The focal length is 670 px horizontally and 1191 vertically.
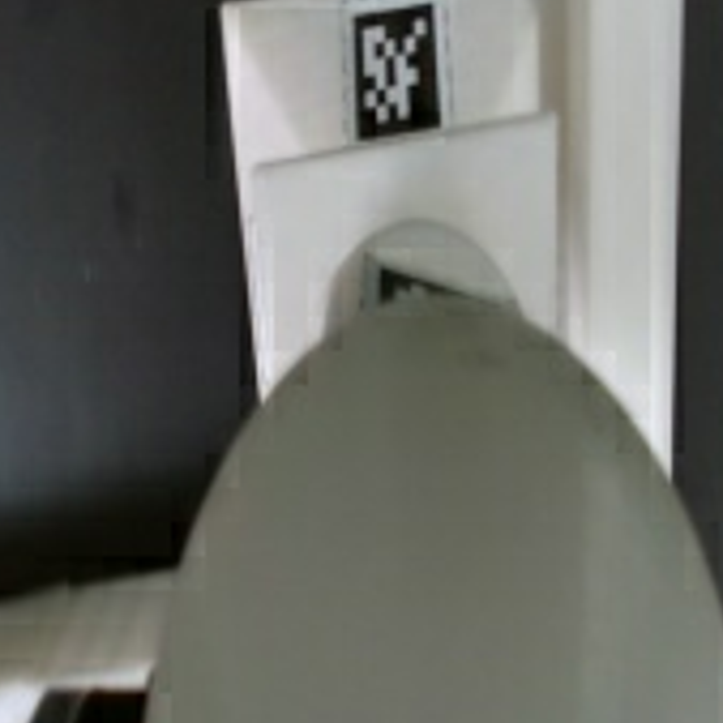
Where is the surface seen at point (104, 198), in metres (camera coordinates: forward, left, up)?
(0.191, 0.071, 0.025)

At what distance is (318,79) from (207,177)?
40 millimetres

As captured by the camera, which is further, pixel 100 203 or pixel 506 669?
pixel 100 203

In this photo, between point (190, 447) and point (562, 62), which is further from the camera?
point (190, 447)

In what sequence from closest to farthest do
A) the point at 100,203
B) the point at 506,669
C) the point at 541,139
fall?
the point at 506,669 < the point at 541,139 < the point at 100,203

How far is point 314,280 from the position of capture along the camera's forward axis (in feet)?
0.428

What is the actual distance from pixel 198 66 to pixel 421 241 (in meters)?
0.087

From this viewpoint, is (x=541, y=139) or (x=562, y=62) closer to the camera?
(x=541, y=139)

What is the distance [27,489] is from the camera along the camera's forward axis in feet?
0.679

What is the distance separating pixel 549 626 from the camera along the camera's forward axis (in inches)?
2.63

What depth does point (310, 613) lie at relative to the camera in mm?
67

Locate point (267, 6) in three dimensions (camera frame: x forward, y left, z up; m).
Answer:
(0.172, 0.024, 0.050)

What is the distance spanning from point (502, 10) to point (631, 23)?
0.101ft

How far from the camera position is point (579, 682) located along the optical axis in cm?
6.6

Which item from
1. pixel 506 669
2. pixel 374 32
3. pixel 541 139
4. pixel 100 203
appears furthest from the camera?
pixel 100 203

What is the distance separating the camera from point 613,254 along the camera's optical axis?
0.523 feet

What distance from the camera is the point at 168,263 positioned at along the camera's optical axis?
0.194 meters

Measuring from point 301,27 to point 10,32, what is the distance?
0.079 metres

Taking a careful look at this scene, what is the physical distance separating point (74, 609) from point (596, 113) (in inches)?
6.50

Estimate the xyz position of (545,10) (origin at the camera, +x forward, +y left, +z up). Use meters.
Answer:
(0.167, -0.046, 0.049)

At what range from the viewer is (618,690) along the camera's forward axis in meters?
0.066

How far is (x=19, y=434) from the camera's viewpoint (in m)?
0.204

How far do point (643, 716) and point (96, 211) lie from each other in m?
0.168
